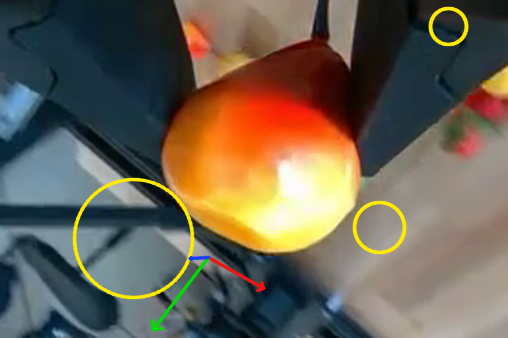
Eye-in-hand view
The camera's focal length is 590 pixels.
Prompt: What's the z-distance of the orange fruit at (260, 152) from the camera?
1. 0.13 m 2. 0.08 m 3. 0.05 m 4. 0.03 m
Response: 2

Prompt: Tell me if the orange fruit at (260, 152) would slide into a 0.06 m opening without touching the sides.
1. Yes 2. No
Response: 1

